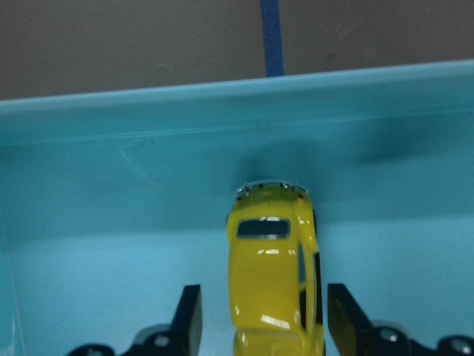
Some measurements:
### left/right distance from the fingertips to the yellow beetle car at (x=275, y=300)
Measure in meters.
0.005 to the right

